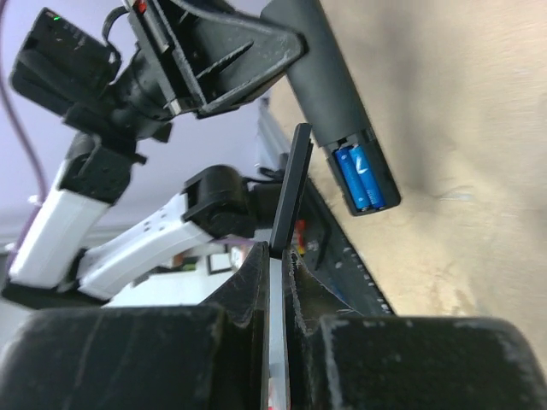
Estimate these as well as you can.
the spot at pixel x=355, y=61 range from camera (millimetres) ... 308
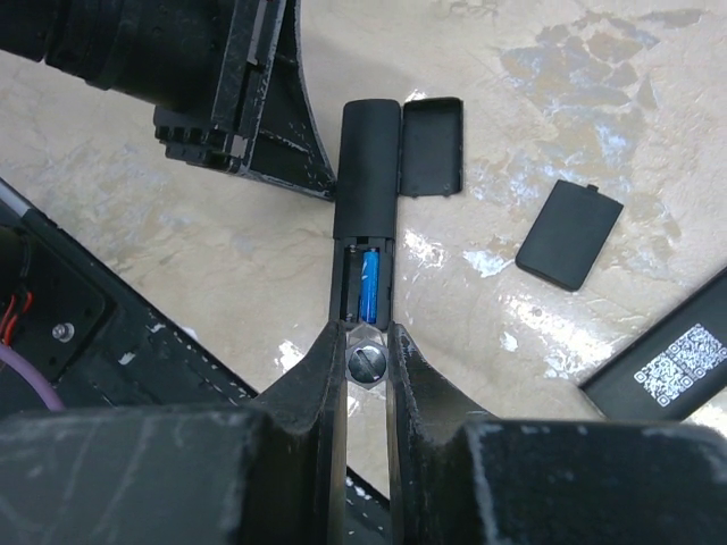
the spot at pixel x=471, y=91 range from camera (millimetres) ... 287
